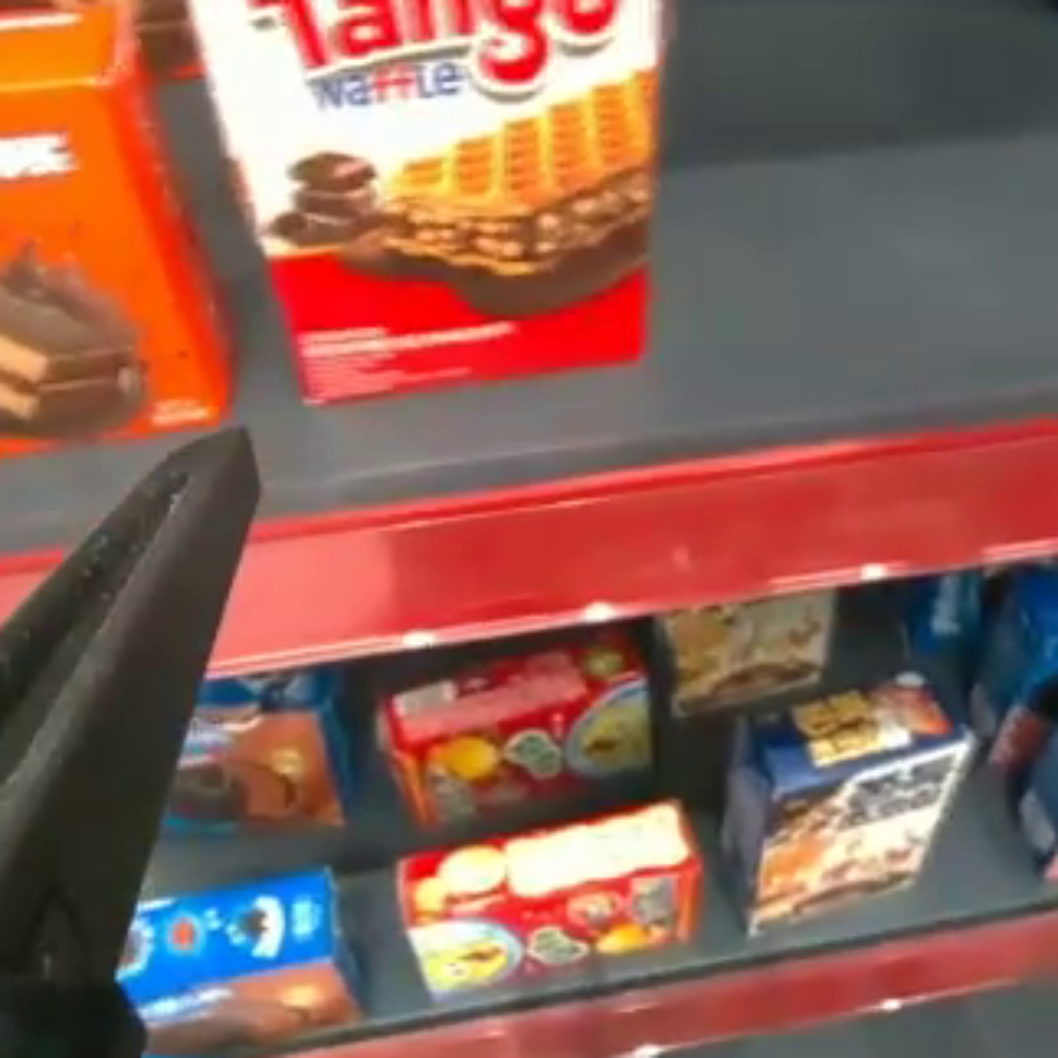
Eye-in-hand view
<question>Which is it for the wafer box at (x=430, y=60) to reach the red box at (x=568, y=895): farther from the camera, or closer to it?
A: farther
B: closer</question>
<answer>A</answer>
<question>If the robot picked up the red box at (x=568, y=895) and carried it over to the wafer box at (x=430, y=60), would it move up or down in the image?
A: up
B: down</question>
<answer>A</answer>
